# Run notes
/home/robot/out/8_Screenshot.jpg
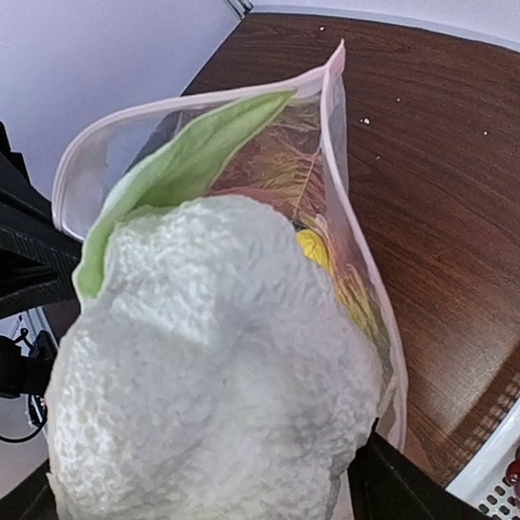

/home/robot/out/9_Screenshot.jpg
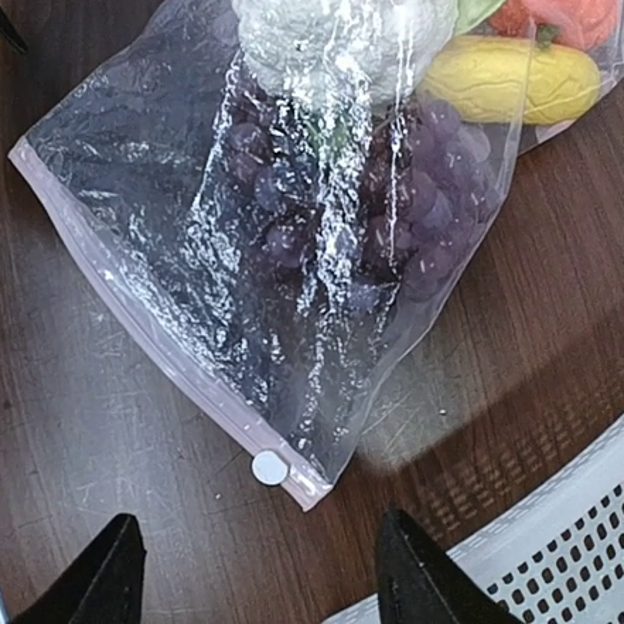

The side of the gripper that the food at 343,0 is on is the right.
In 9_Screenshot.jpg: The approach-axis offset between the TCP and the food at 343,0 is 6 inches.
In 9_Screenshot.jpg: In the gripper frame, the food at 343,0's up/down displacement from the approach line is 5 inches up.
